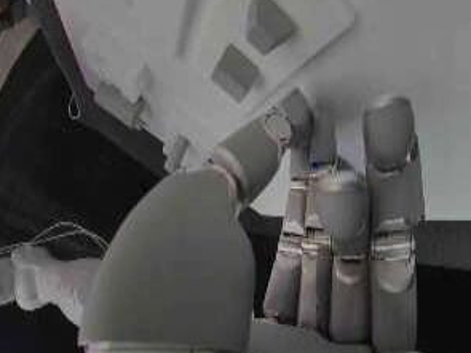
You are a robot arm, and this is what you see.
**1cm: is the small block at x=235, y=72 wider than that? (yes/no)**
Yes.

